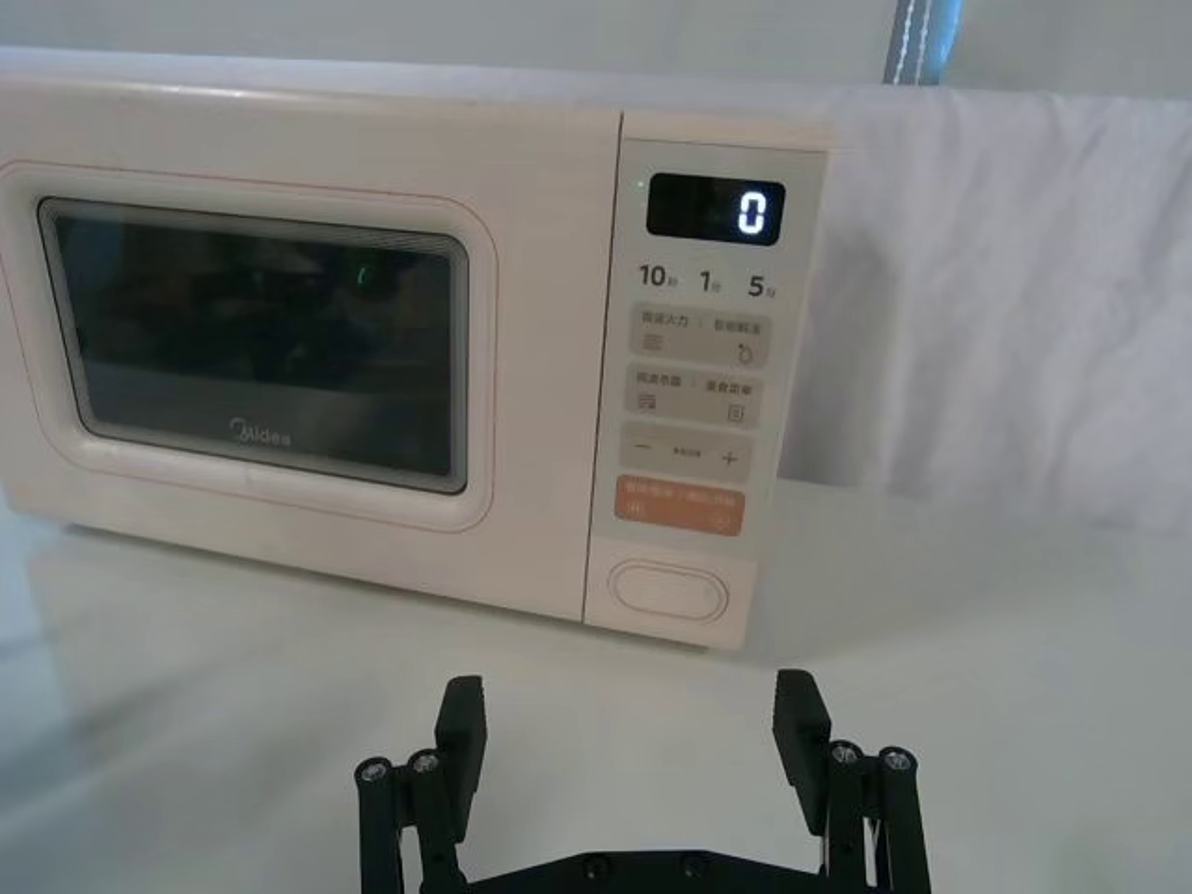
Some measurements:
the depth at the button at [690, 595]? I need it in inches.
13.8
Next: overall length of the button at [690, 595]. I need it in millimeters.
57
